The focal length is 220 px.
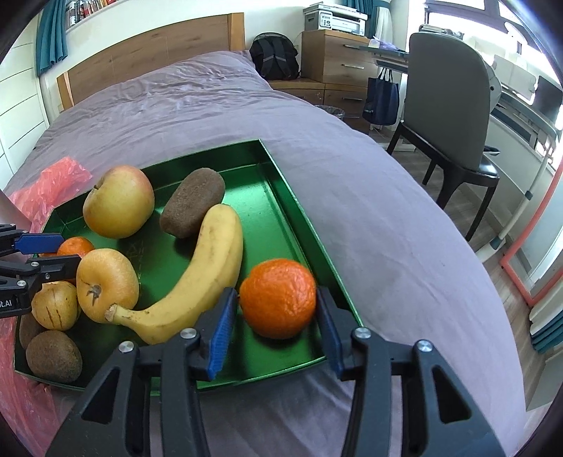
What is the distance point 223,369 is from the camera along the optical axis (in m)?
0.104

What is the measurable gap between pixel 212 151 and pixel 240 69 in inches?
42.86

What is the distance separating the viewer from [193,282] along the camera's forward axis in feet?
0.373

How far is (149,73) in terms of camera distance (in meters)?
0.852

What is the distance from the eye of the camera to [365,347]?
0.067 metres

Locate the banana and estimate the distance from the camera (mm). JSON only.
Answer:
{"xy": [208, 271], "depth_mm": 119}

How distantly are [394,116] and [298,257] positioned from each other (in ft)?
5.120

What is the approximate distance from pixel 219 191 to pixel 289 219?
0.063 metres

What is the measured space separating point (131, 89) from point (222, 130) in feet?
3.559

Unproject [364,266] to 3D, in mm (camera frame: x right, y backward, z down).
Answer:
(63, -142, 22)

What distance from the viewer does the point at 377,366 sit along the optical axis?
0.056m

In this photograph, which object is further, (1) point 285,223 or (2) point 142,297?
(1) point 285,223

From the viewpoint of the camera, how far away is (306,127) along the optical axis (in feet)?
1.053

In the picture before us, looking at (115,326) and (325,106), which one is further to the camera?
(325,106)

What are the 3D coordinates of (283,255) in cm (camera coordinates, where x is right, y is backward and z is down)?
(0.6, -15.8, 1.4)

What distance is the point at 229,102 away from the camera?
1.544 feet

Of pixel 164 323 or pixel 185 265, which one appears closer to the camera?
pixel 164 323

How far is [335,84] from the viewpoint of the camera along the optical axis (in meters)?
1.189
